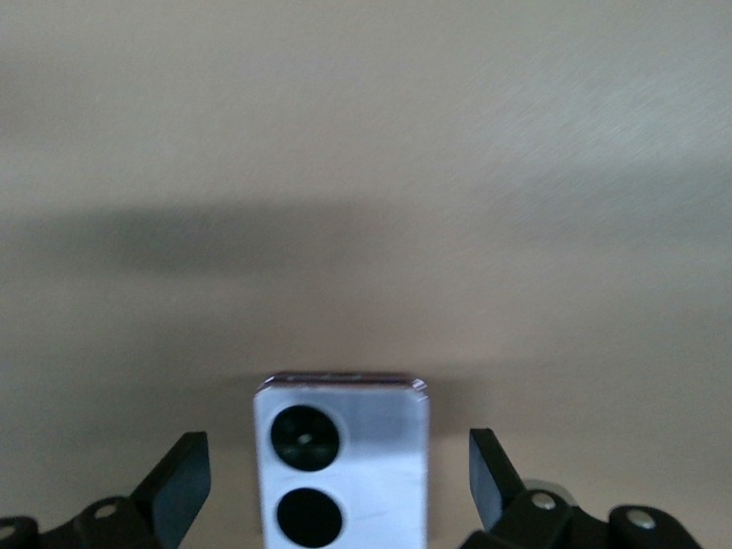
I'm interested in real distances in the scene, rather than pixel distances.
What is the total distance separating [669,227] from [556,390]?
8.4cm

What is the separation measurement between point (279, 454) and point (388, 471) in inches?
1.87

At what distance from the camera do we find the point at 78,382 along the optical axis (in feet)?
0.691

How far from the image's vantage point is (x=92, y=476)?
8.70 inches

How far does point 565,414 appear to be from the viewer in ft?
0.658

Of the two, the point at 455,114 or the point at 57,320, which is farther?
the point at 57,320

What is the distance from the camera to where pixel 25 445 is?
219mm

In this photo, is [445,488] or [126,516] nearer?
[126,516]

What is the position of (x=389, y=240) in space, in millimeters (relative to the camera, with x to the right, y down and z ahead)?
(9, -15, 190)

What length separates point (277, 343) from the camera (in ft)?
0.666

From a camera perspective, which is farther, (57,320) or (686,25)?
(57,320)

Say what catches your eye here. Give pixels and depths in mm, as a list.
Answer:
- phone (341, 463): 191 mm

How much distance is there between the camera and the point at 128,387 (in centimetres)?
21.1

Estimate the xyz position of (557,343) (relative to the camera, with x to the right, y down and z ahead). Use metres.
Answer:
(0.083, 0.030, 0.194)

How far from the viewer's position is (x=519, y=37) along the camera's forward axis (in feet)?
0.563

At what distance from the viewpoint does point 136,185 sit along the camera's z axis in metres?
0.190

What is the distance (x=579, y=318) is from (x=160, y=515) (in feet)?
0.560

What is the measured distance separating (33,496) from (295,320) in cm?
16.9
